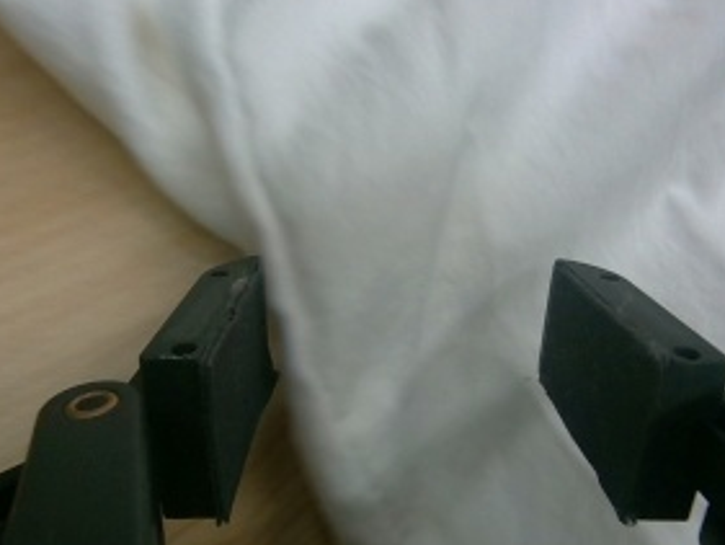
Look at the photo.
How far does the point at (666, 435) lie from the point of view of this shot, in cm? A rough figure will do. 7 cm
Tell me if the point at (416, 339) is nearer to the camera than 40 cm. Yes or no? yes
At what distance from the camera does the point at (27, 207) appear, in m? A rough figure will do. 0.13 m
